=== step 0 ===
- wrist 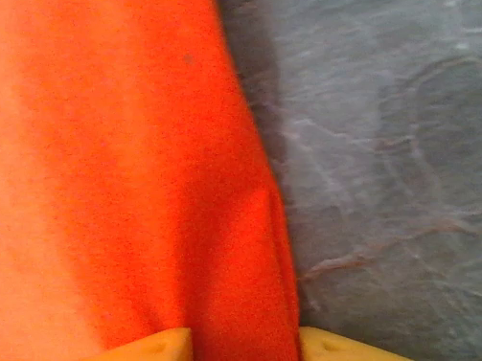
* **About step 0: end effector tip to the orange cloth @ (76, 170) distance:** 6 cm
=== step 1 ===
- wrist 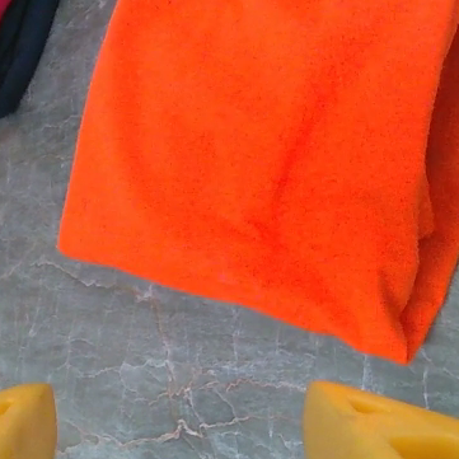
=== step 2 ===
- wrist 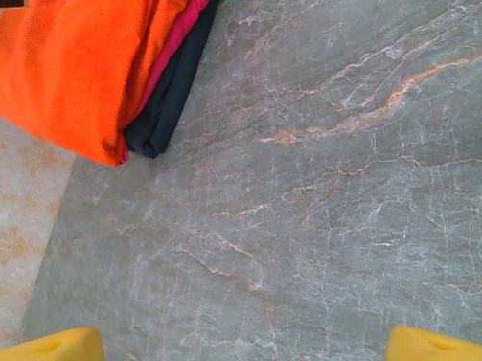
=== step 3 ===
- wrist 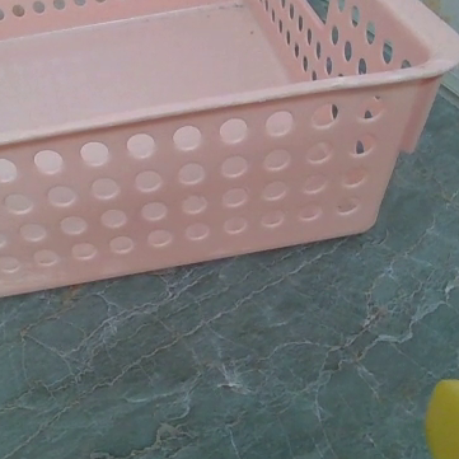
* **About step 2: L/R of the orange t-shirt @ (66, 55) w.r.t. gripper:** left
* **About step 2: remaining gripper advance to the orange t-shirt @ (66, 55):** 26 cm
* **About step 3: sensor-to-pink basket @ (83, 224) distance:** 18 cm
